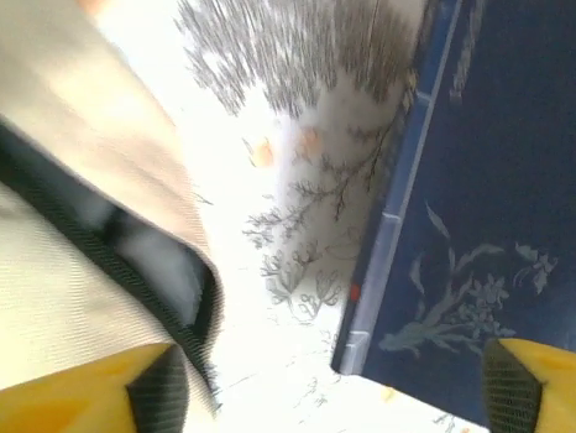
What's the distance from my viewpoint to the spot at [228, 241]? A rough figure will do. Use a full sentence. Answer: Along the camera's viewing axis, the spot at [228, 241] is 21 centimeters out.
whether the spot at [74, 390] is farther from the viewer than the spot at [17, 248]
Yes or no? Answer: No.
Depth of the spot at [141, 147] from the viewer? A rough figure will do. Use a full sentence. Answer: The spot at [141, 147] has a depth from the camera of 16 centimeters.
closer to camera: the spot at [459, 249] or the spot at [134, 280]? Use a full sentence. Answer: Between the spot at [459, 249] and the spot at [134, 280], the one closer to the camera is the spot at [134, 280].
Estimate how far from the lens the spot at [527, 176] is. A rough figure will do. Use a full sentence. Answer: The spot at [527, 176] sits 16 centimeters from the camera.
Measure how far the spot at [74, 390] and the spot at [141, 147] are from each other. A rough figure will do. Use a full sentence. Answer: The straight-line distance between the spot at [74, 390] and the spot at [141, 147] is 10 centimeters.
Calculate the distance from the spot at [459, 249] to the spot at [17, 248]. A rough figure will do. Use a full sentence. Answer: As the crow flies, the spot at [459, 249] to the spot at [17, 248] is 14 centimeters.
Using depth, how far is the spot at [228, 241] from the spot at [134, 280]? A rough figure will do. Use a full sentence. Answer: From the spot at [228, 241] to the spot at [134, 280] it is 6 centimeters.
